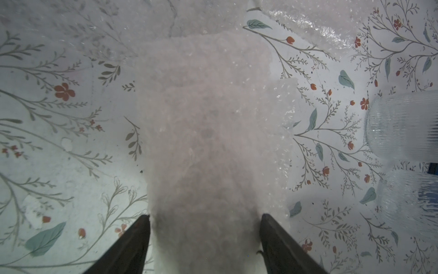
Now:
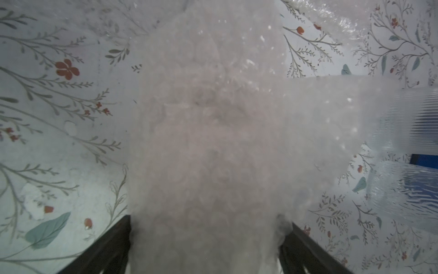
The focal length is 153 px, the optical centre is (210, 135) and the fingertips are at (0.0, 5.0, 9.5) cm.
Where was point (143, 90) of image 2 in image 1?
[132, 106]
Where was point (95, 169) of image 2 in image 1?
[88, 182]
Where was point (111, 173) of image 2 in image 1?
[103, 185]
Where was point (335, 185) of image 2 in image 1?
[339, 197]
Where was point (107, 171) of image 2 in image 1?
[100, 183]
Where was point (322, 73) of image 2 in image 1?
[316, 81]
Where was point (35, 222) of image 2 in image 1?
[34, 231]
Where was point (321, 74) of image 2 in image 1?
[315, 81]
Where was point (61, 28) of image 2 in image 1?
[60, 56]
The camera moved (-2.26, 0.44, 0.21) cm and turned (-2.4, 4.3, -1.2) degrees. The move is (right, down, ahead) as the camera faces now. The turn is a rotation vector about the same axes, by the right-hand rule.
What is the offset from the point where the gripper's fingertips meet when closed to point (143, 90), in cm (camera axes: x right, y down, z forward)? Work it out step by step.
In image 1: (132, 106)
Lens distortion: small
Without the rotation = (132, 106) rotated by (2.4, -4.3, 1.2) degrees = (117, 96)
Parallax in x = 117 - 143 = -26 px
Pixels from centre = 117 - 210 = -93 px
Depth = (focal length * move right - pixels from centre * move ahead) / parallax = (153 * (-2.26) - (-93) * 0.21) / (-26) = (-345.78 - (-19.53)) / (-26) = -326.25 / (-26) = 12.5 cm
Right of the camera ≈ -5.4 cm
Down from the camera ≈ -3.5 cm
Offset = (right, down, depth) - fingertips = (-5.4, -3.5, 12.5) - (0.0, 5.0, 9.5) = (-5.4, -8.5, 3.0) cm
Between the fingers? no
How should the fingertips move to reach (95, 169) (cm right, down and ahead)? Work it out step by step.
In image 1: (88, 182)
Lens distortion: small
Without the rotation = (88, 182) rotated by (2.4, -4.3, 1.2) degrees = (69, 175)
Parallax in x = 69 - 95 = -26 px
Pixels from centre = 69 - 210 = -141 px
Depth = (focal length * move right - pixels from centre * move ahead) / parallax = (153 * (-2.26) - (-141) * 0.21) / (-26) = (-345.78 - (-29.61)) / (-26) = -316.17 / (-26) = 12.2 cm
Right of the camera ≈ -9.1 cm
Down from the camera ≈ 2.5 cm
Offset = (right, down, depth) - fingertips = (-9.1, 2.5, 12.2) - (0.0, 5.0, 9.5) = (-9.1, -2.5, 2.7) cm
Between the fingers? no
